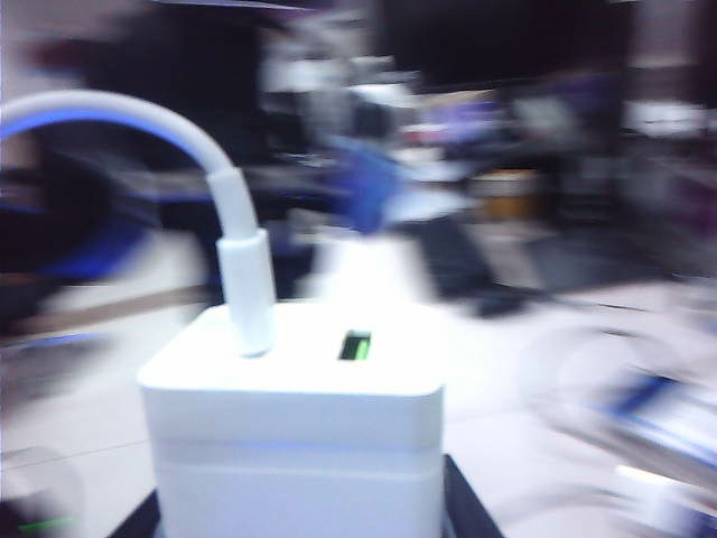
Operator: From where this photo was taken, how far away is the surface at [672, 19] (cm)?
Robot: Around 78.6cm
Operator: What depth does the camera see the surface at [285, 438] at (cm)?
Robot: Around 6.8cm
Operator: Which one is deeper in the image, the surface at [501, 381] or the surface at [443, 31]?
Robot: The surface at [443, 31]
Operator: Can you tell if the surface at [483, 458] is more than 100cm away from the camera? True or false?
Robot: False
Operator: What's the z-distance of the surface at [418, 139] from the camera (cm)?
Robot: Around 147.4cm
